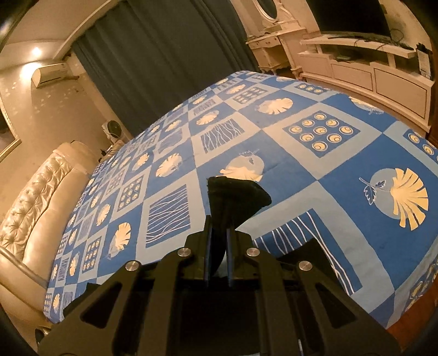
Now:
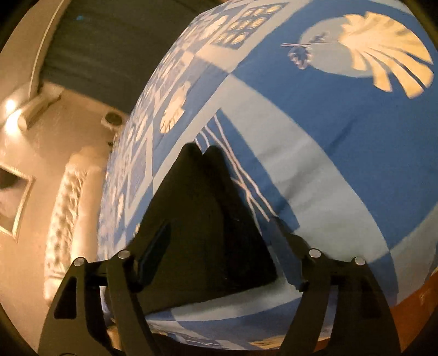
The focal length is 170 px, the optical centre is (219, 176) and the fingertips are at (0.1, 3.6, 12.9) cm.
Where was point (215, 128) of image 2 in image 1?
[309, 223]
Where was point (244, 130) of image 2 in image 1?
[334, 232]
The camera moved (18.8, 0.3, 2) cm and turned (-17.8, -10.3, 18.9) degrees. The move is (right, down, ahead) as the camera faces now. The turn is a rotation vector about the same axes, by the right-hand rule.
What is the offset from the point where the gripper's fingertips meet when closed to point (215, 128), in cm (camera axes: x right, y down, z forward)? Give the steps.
Match in image 1: (309, 223)
Lens distortion: too large to triangulate
Estimated depth: about 18.5 cm
Right of the camera: about -0.4 cm
Down from the camera: about -5.5 cm
Offset = (right, down, depth) - fingertips = (-0.4, -5.5, 18.5) - (0.1, 3.6, 12.9) = (-0.5, -9.1, 5.6) cm
Between the fingers? no
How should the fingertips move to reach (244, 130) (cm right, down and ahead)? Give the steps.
Match in image 1: (334, 232)
Lens distortion: too large to triangulate
Estimated depth: about 14.8 cm
Right of the camera: about 2.3 cm
Down from the camera: about -4.2 cm
Offset = (right, down, depth) - fingertips = (2.3, -4.2, 14.8) - (0.1, 3.6, 12.9) = (2.2, -7.8, 1.9) cm
Between the fingers? no
